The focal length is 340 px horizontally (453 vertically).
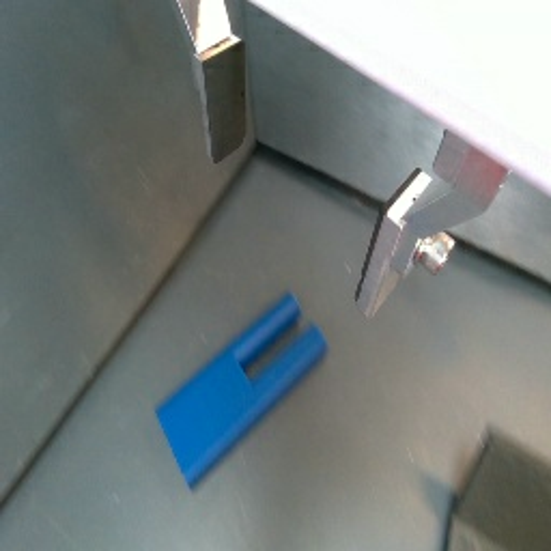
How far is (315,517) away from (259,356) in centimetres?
7.7

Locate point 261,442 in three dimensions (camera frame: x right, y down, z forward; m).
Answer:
(-0.004, 0.071, 0.194)

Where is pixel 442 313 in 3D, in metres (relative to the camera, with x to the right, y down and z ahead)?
(0.122, 0.019, 0.236)

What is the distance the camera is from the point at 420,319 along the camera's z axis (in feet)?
0.764

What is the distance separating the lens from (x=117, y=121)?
221 millimetres

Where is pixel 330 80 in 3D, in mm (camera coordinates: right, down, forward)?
(51, -123, 278)

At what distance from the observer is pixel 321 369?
0.216m

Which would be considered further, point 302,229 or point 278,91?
point 278,91

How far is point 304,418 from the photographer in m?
0.201

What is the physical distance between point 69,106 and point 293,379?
0.602ft

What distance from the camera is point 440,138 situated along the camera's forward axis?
0.832ft

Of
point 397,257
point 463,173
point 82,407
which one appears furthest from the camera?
point 82,407

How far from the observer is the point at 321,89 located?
28.1cm

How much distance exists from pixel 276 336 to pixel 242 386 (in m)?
0.036

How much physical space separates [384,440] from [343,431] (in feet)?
0.079

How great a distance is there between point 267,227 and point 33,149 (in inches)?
6.18

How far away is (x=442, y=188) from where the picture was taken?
9.5 cm

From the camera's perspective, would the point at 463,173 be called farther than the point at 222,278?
No

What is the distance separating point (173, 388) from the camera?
208 mm

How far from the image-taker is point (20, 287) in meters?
0.181

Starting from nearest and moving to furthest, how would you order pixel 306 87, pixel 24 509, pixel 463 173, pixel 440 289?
pixel 463 173 < pixel 24 509 < pixel 440 289 < pixel 306 87

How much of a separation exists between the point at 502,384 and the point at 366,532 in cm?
11.6

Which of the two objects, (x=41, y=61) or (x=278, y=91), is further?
(x=278, y=91)
